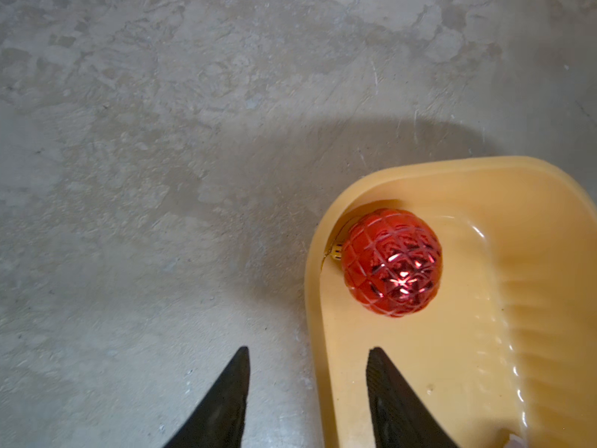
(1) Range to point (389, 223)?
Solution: ~0.128 m
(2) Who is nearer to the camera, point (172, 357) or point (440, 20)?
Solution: point (172, 357)
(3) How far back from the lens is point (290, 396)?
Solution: ~0.154 m
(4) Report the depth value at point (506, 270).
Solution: ~0.174 m
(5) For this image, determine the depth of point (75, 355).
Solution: ~0.144 m
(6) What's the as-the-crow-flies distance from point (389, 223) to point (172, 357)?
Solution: ~0.142 m
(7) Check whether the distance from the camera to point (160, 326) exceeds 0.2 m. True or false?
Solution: false
